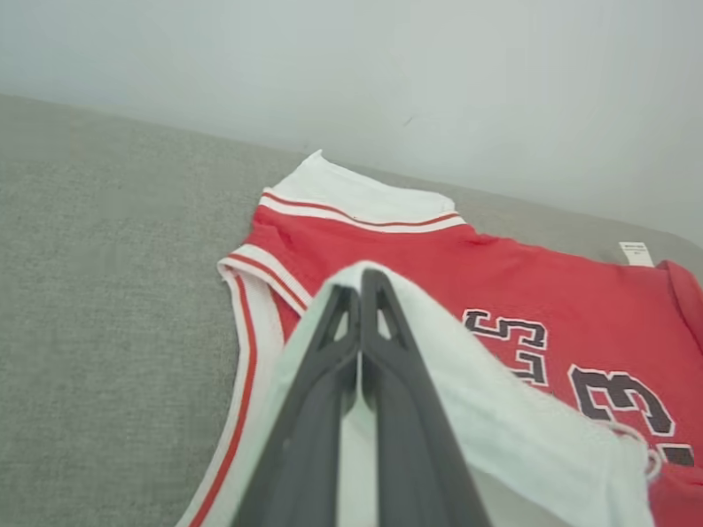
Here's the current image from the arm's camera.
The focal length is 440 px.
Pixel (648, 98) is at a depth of 0.588 m.
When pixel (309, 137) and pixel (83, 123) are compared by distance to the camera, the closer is pixel (83, 123).
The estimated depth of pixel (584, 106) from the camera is 0.578 m.
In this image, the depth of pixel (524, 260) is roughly 0.390 m.
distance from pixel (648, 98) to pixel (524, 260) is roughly 0.402 m
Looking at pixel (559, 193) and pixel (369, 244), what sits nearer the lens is pixel (369, 244).
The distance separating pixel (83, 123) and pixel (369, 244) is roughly 0.240 m.
